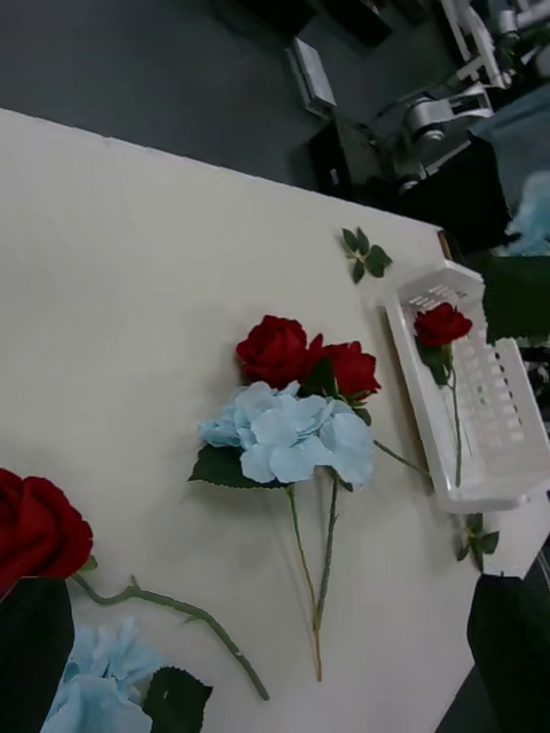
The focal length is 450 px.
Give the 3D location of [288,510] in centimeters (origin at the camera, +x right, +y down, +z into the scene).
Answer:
(1.6, 15.0, 46.9)

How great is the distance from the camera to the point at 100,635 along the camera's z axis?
281mm

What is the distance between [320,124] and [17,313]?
8.432 ft

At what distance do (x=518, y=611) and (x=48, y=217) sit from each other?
0.421 m

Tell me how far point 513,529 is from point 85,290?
0.850m

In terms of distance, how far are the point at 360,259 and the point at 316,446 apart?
1.424 feet

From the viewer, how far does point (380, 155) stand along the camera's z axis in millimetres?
2465

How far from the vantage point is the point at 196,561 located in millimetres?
380

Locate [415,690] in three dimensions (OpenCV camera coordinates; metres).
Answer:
(0.167, 0.378, 0.518)

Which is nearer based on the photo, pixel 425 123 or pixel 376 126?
pixel 425 123

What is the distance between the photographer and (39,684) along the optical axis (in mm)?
90

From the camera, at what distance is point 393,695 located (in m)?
0.492

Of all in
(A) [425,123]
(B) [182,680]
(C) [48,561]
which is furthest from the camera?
(A) [425,123]

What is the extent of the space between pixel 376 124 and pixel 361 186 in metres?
1.192

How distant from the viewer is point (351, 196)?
2127 mm

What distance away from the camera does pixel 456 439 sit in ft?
2.509

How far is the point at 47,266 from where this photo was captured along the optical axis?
1.216 feet

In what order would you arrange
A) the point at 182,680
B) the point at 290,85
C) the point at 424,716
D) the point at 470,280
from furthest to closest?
the point at 290,85 > the point at 470,280 > the point at 424,716 > the point at 182,680

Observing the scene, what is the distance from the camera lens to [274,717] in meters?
0.385

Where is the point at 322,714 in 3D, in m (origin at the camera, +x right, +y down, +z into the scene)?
(0.047, 0.330, 0.421)

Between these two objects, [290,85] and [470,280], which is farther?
[290,85]

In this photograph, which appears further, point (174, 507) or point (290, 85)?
point (290, 85)

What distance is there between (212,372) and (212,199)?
8.74 inches
